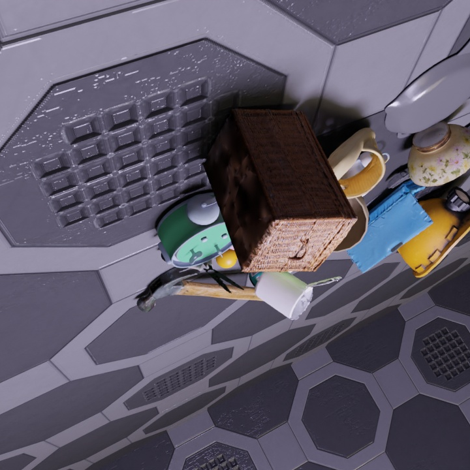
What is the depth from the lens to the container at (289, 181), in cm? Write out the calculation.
Edges: (249, 108), (310, 271)
True size across the view ≈ 22.1 cm
Size in pixels = √((310 - 249)² + (271 - 108)²) = 174 px
Focal length ≈ 600 px
Depth = focal length × true size / size in pixels = 600 × 22.1 / 174 = 76.2 cm
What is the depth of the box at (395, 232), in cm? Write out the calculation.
Edges: (348, 253), (425, 188)
True size across the view ≈ 23.1 cm
Size in pixels = √((425 - 348)² + (253 - 188)²) = 101 px
Depth = focal length × true size / size in pixels = 600 × 23.1 / 101 = 137.2 cm
